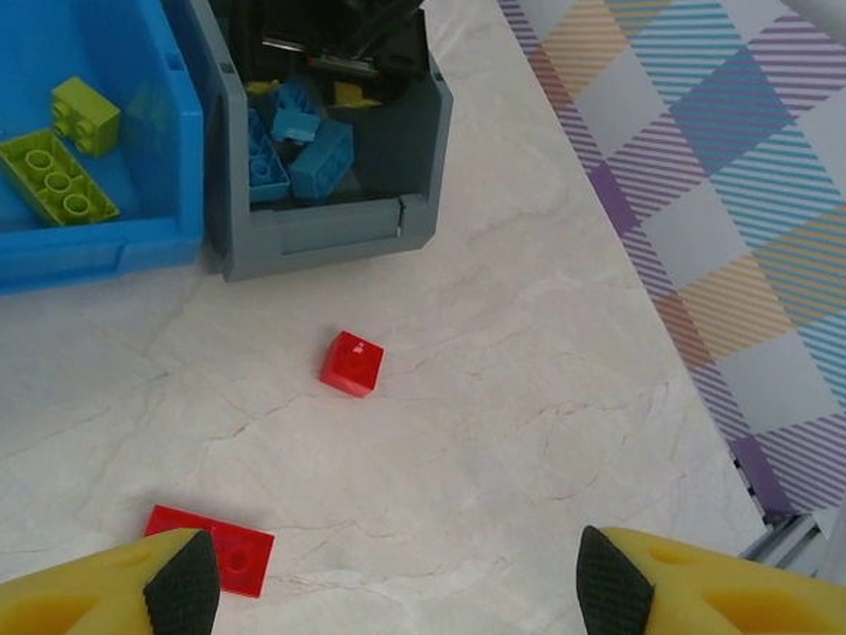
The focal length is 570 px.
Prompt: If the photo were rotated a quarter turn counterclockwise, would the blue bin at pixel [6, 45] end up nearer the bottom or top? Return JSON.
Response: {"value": "bottom"}

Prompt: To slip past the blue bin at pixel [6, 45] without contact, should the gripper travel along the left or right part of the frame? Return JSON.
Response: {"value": "right"}

